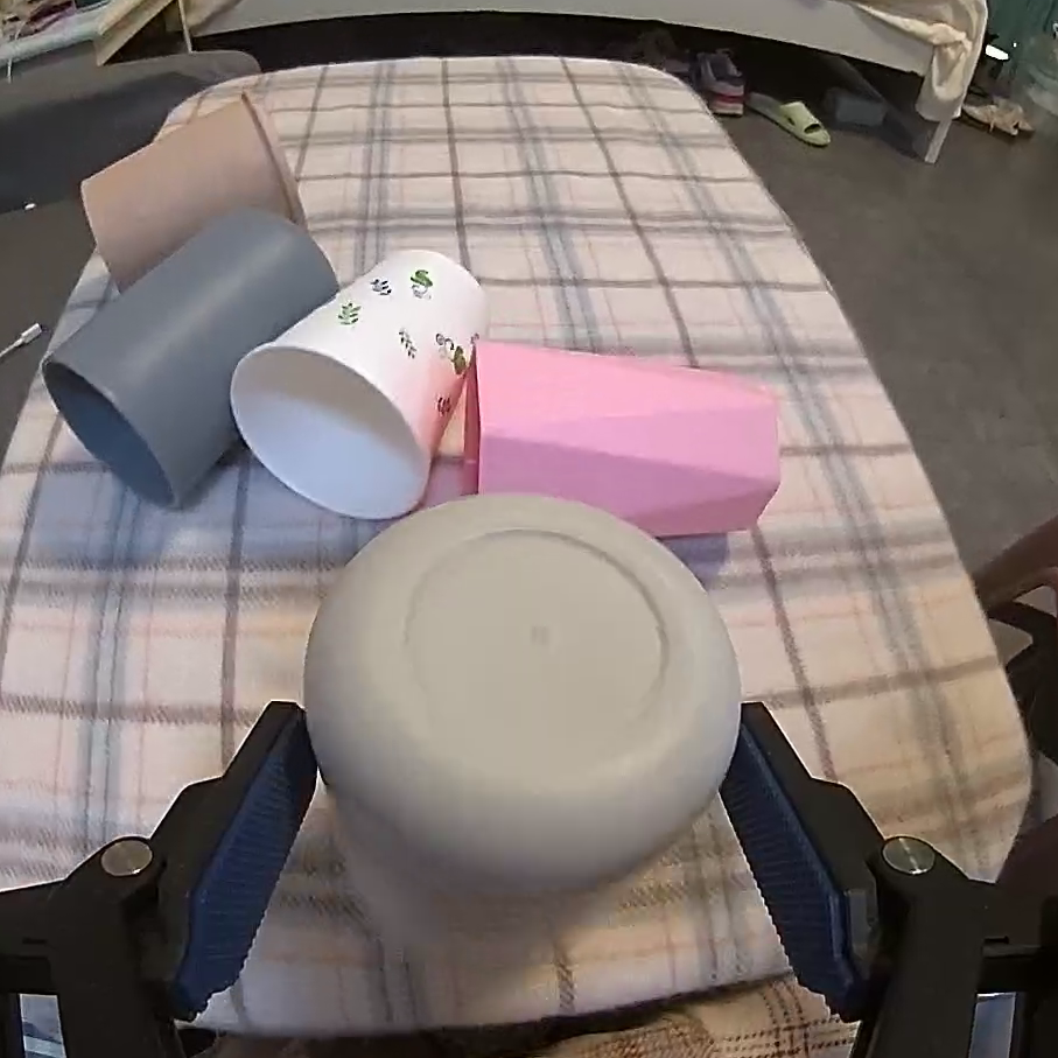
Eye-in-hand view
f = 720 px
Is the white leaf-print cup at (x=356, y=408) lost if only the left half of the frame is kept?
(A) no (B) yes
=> A
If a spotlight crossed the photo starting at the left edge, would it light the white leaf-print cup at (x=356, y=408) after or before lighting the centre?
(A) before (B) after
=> A
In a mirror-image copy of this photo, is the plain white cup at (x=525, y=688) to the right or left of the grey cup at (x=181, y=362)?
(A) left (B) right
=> A
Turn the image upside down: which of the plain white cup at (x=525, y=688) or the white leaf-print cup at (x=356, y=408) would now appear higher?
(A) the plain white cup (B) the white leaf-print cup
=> A
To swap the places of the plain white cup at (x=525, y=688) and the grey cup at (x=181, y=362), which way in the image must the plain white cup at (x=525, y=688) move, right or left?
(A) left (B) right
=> A
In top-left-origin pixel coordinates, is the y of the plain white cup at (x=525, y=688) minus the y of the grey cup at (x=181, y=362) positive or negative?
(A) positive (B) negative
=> A
